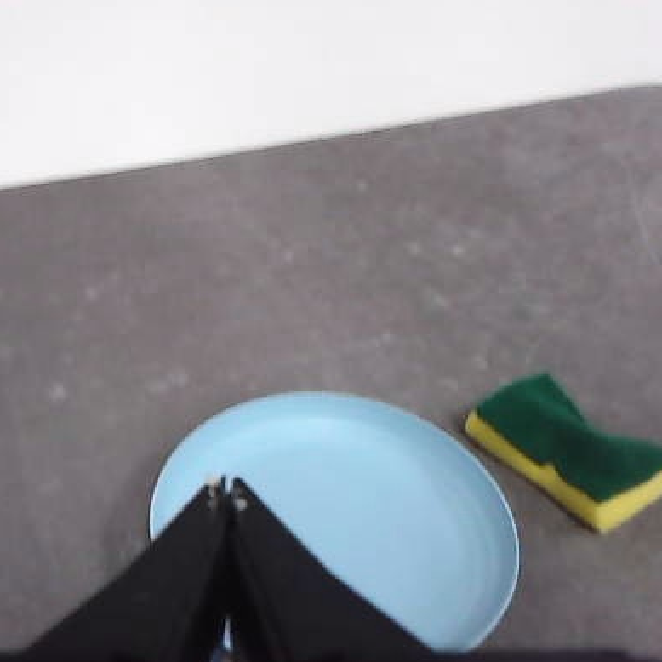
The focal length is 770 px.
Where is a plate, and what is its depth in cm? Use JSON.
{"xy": [349, 509], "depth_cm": 46.0}
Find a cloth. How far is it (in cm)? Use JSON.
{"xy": [570, 451], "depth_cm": 46.7}
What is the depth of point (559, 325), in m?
0.623
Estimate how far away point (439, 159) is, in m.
0.871
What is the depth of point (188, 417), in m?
0.529
